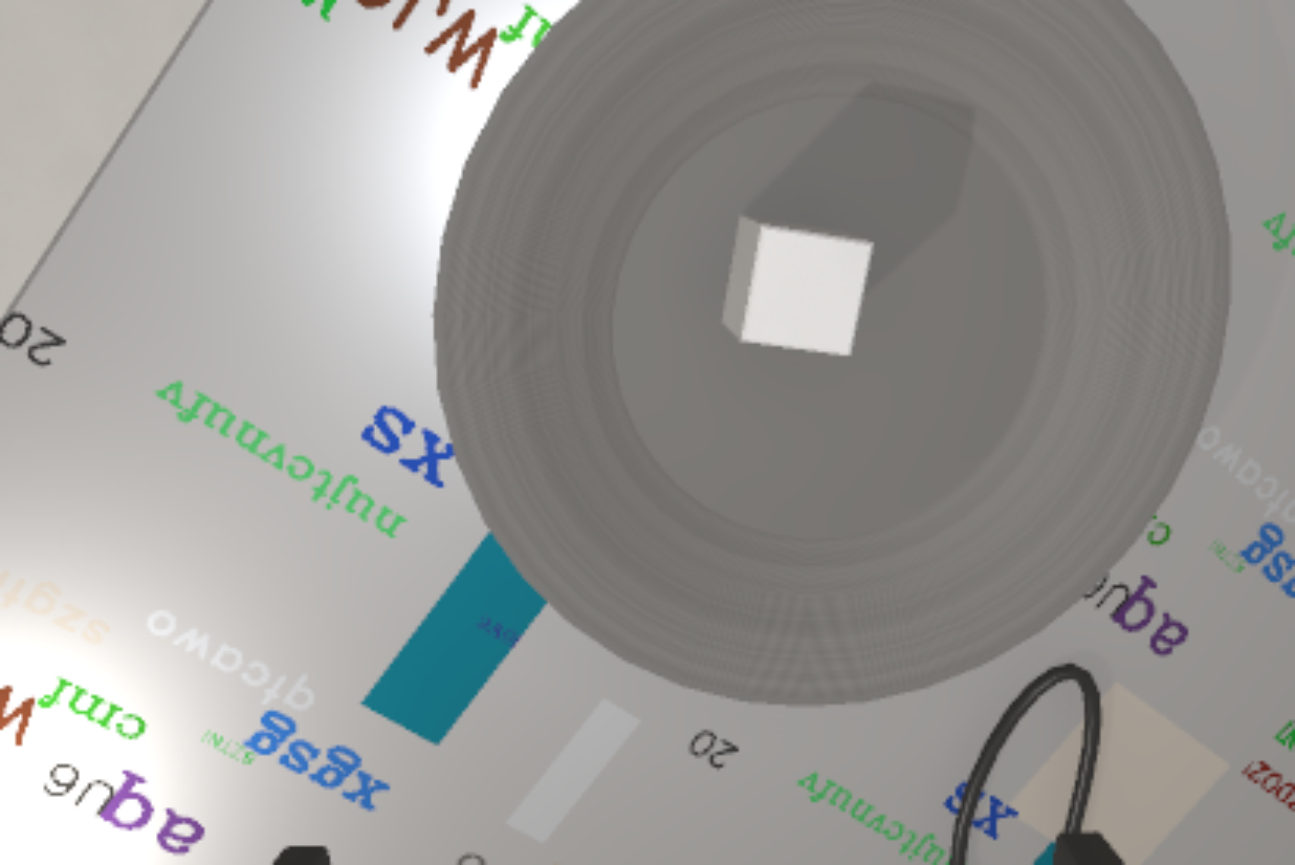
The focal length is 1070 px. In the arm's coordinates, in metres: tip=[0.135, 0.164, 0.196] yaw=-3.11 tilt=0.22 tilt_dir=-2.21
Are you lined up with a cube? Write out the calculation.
Cube: pixel (796, 284)
Going straight down, the gripper lands at: (572, 327)
Gap right in the image: about 0.064 m
Gap up in the image: about 0.016 m
Image right, in the arm's axes = (cos(yaw), sin(yaw)) = (cos(-3.11), sin(-3.11)) = (-1.000, -0.032)
Image up, in the arm's axes = (-sin(yaw), cos(yaw)) = (0.032, -1.000)
Move = gap right * image right + gap up * image up = 0.064 * (-1.000, -0.032) + 0.016 * (0.032, -1.000) = (-0.063, -0.018) m
New position = tip + move = (0.135, 0.164) + (-0.063, -0.018) = (0.072, 0.146) m
Length of the move = sqrt((-0.063)^2 + (-0.018)^2) = 0.066 m
Lined up (within 0.02 m)? 0.066 >= 0.02, so no
